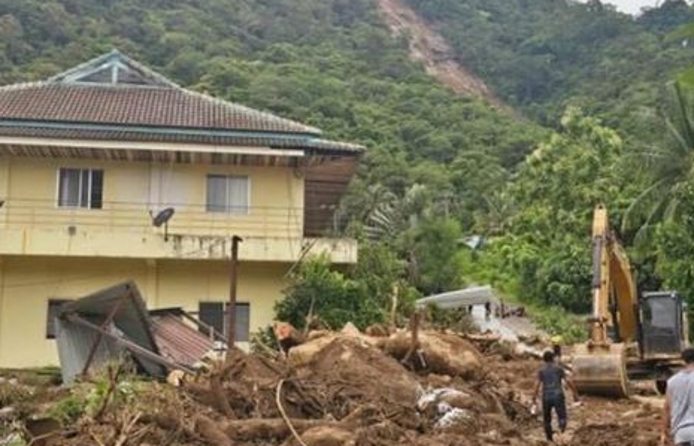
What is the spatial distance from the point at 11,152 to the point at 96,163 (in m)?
1.94

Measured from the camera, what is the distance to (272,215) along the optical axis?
24719 millimetres

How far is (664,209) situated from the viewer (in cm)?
3432

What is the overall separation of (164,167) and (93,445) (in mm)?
14626

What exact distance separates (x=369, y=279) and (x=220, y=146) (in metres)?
6.29

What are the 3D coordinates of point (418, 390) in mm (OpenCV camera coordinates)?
(1126, 2628, 16031)

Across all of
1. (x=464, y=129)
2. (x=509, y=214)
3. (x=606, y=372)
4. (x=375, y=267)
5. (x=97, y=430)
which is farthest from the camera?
(x=464, y=129)

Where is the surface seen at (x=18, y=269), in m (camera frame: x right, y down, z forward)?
(-7.56, 1.07, 23.41)

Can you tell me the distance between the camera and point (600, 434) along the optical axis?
13473 mm

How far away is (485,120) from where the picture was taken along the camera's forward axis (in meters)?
69.6

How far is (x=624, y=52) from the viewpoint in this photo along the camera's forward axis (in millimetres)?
77762

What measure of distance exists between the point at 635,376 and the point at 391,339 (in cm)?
639

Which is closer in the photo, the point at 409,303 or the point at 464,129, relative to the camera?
the point at 409,303

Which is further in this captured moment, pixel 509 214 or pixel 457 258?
pixel 509 214

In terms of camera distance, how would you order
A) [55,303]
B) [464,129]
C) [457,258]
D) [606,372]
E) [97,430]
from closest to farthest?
1. [97,430]
2. [606,372]
3. [55,303]
4. [457,258]
5. [464,129]

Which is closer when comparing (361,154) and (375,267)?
(361,154)

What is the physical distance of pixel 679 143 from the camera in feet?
122

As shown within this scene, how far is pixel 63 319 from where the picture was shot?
18211mm

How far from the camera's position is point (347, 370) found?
51.8 feet

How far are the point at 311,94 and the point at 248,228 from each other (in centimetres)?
4048

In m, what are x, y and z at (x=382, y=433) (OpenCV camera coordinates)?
(0.46, 2.70, 13.10)

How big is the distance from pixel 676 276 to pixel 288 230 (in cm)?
1171

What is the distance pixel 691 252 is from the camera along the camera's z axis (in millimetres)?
27618
